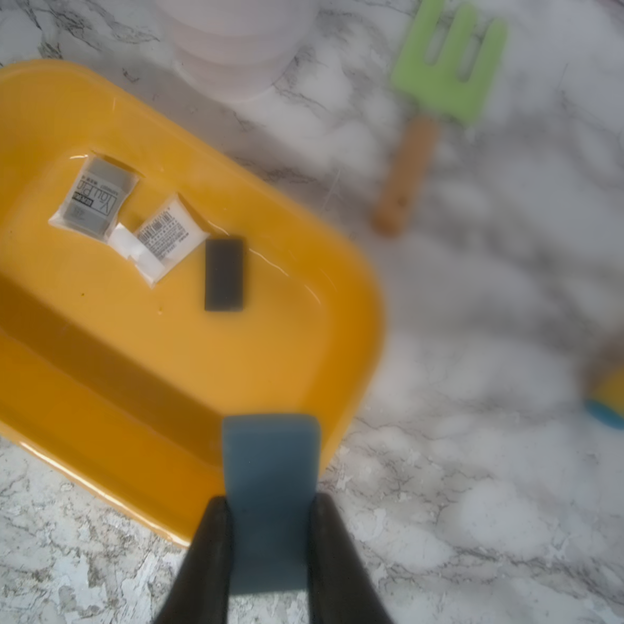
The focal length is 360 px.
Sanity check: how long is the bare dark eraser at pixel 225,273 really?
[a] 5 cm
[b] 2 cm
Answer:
[a]
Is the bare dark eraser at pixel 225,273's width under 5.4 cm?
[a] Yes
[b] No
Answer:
[a]
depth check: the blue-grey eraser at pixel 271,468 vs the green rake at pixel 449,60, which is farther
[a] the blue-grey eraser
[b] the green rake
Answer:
[b]
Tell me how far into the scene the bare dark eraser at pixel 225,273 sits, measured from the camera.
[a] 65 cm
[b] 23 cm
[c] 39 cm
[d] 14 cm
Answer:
[b]
